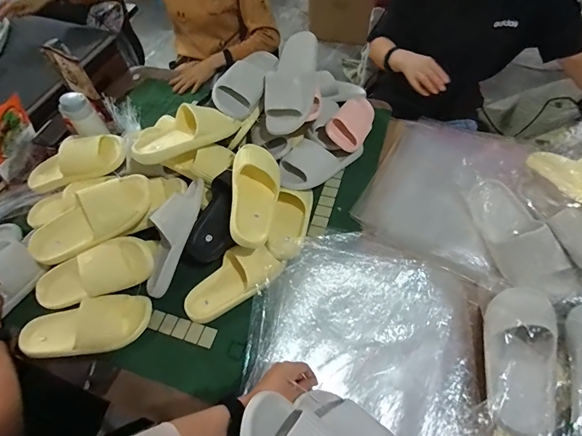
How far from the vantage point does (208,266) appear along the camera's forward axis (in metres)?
0.737

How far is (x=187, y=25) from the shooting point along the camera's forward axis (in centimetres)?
116.9

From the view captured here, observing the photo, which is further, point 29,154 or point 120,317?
point 29,154

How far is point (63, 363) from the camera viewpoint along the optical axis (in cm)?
68.3

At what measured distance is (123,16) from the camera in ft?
4.657

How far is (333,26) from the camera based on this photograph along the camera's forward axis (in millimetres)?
2144

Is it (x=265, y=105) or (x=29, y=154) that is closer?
(x=265, y=105)

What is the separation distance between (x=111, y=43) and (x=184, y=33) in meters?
0.236

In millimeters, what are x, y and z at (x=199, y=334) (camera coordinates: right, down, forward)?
(-184, 234, 703)

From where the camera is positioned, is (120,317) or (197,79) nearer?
(120,317)

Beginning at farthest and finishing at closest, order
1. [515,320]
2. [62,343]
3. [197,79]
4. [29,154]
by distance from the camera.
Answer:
[197,79] → [29,154] → [62,343] → [515,320]

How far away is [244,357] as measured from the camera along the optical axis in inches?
26.03

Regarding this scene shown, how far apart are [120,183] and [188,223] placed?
0.167m

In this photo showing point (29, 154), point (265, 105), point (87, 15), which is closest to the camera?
point (265, 105)

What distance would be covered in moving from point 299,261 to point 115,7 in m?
1.359

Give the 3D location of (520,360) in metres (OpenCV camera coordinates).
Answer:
(0.372, 0.231, 0.564)

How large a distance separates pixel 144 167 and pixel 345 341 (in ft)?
1.866

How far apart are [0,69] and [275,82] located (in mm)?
959

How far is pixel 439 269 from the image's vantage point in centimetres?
71.9

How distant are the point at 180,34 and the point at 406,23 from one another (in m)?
0.740

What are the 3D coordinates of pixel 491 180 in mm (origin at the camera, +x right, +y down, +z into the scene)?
(431, -82, 751)

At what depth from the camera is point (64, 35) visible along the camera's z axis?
1.192m

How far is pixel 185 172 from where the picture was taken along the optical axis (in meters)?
0.777
